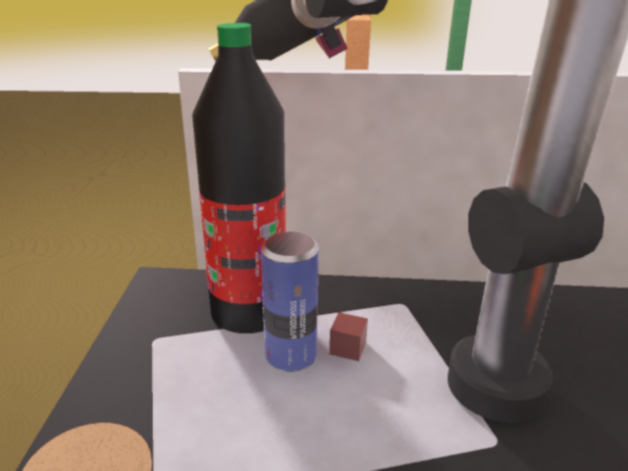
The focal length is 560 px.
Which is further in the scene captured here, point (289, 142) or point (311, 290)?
point (289, 142)

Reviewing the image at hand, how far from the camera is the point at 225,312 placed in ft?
1.96

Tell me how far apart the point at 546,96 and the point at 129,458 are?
1.383 ft

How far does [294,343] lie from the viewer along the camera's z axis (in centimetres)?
53.4

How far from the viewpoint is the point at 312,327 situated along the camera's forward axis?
53.8 cm

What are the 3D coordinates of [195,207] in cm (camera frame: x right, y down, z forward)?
(-21.7, -5.1, 101.7)

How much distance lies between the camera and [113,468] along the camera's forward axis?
0.45 meters

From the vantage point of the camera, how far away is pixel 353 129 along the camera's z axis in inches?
36.66

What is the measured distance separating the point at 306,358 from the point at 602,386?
0.931ft

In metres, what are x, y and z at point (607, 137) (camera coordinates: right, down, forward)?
(0.468, -0.156, 0.918)

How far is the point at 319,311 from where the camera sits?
0.64 meters

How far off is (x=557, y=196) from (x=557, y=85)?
81 millimetres

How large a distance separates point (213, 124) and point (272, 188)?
8.5 centimetres

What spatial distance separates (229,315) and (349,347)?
0.439ft

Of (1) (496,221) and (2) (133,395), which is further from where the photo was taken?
(2) (133,395)

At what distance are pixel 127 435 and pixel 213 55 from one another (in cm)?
56.9

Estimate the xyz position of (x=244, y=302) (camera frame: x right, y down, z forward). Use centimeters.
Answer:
(-7.3, 7.1, 58.6)

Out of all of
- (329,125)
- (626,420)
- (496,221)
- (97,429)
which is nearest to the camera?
(496,221)

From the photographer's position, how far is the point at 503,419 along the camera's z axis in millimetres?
499

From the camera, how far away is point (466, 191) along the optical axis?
38.39 inches

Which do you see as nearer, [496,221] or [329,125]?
[496,221]

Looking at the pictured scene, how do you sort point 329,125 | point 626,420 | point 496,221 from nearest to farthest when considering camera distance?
point 496,221, point 626,420, point 329,125

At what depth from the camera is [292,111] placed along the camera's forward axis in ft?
3.02
